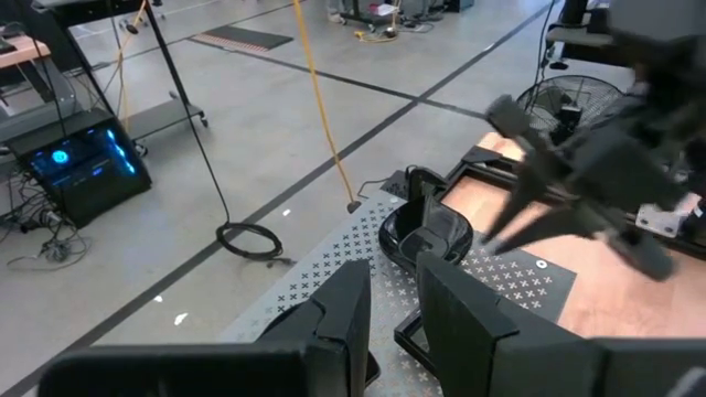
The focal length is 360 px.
Q: How far must the end effector move forward until its tips are level with the rounded black dish seen at (425, 238)? Use cm.
A: Roughly 21.7 cm
Q: Sideways adjustment for the rounded black dish seen at (425, 238)? Use cm.
A: Right by 5.6 cm
